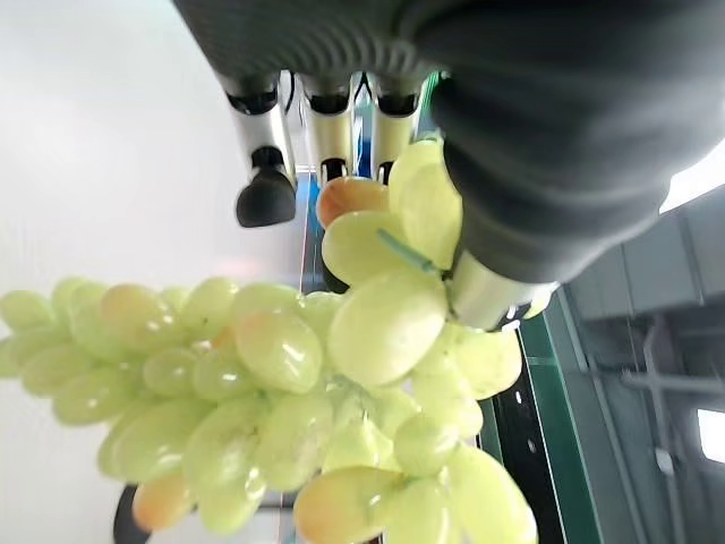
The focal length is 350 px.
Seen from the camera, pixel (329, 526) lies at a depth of 0.10 m.
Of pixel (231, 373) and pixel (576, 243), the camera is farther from pixel (231, 373).
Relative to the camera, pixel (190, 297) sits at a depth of 0.12 m.
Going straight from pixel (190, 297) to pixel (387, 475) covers 0.09 m.
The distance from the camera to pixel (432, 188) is 0.10 m.
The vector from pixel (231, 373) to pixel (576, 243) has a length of 0.09 m.
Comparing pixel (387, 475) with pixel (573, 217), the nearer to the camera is pixel (573, 217).
